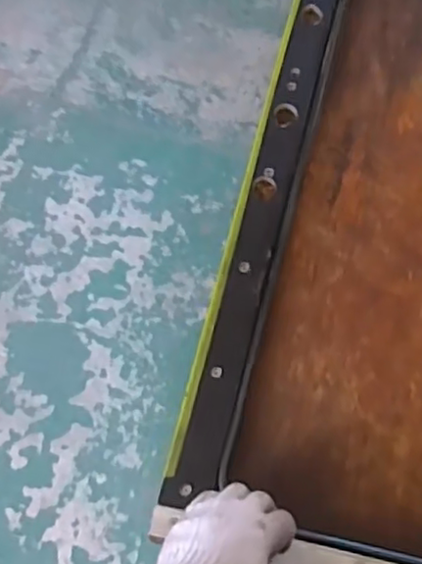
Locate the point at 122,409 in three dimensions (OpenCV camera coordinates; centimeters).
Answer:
(-18.7, 27.4, 143.8)

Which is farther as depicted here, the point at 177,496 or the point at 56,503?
the point at 56,503

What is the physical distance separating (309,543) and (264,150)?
43.1 centimetres

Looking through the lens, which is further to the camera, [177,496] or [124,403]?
[124,403]

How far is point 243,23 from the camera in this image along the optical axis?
1.74m

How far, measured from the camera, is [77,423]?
1.44 m

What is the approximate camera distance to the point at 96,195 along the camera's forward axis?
1617mm

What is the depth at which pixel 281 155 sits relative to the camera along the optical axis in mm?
763

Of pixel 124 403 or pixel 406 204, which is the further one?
pixel 124 403

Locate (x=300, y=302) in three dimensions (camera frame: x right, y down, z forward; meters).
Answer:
(0.098, 0.023, 0.712)

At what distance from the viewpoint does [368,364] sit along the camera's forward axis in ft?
2.25

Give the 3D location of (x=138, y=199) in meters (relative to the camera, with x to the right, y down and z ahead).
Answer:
(-0.171, -0.197, 1.602)

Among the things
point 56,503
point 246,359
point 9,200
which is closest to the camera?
point 246,359

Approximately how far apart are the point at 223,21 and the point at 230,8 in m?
0.04

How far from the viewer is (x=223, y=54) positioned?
5.618ft

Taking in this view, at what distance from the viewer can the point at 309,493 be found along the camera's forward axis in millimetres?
641

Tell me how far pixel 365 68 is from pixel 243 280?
1.048 ft

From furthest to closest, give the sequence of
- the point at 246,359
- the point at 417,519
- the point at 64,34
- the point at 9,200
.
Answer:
the point at 64,34 → the point at 9,200 → the point at 246,359 → the point at 417,519

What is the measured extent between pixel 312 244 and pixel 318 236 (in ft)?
0.04

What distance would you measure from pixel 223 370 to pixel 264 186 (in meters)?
0.22

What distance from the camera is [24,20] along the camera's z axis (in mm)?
1824

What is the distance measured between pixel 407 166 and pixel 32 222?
106.3cm

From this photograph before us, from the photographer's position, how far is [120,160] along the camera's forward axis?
1.65 meters
